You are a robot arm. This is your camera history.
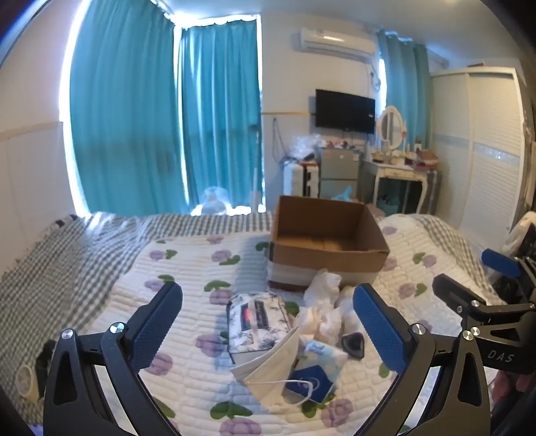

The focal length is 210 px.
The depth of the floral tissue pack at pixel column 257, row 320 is 25.8 cm.
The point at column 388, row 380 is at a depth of 19.7 cm.
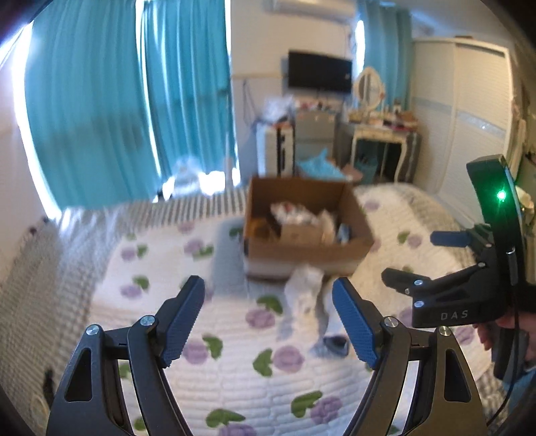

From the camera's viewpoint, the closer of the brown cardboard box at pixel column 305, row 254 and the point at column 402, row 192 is the brown cardboard box at pixel column 305, row 254.
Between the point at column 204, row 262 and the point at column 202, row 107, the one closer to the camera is the point at column 204, row 262.
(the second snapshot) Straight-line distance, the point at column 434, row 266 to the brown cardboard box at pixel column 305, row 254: 29.9 cm.
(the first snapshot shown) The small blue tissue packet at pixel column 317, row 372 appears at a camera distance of 19.3 cm.
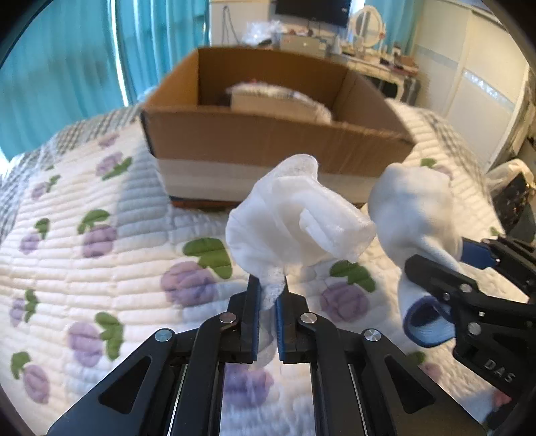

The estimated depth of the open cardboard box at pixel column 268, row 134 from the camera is 12.1 cm.
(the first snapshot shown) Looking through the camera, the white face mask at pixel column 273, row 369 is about 17.3 cm away.
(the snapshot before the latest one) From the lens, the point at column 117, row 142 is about 120.0 cm away.
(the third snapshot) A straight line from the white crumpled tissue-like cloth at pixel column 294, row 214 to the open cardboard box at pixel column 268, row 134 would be 6.2 cm long.
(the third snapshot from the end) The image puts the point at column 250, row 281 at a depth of 40.0 cm.
